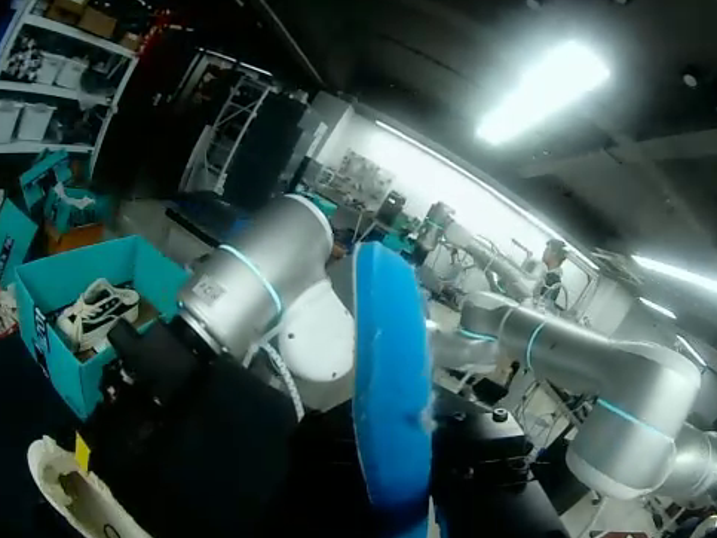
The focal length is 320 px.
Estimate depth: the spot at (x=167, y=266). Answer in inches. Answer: 26.9
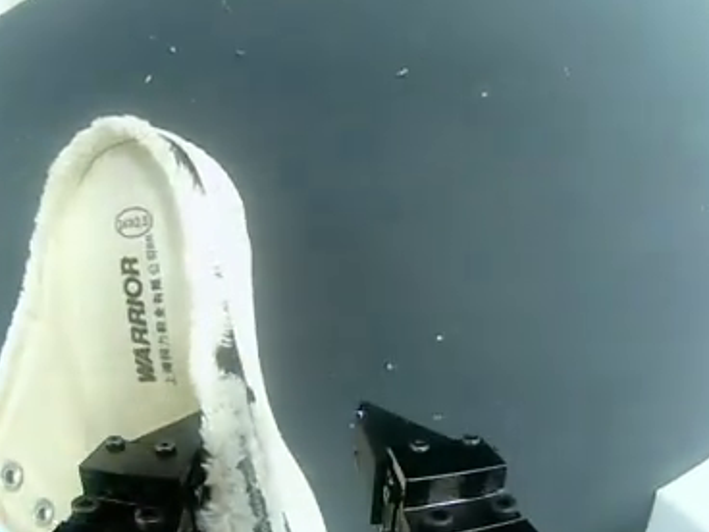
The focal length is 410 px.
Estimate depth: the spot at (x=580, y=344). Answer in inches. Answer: 7.4
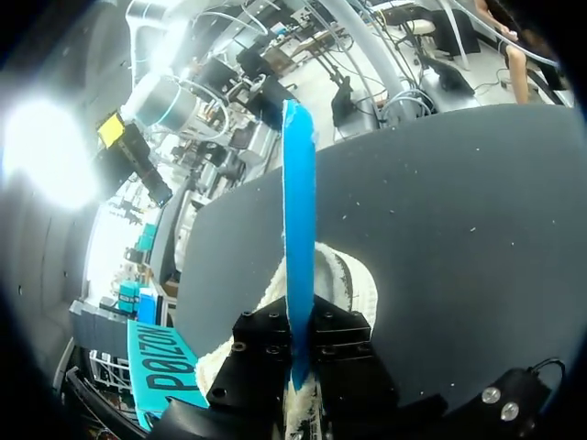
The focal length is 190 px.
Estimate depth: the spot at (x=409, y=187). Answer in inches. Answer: 6.9
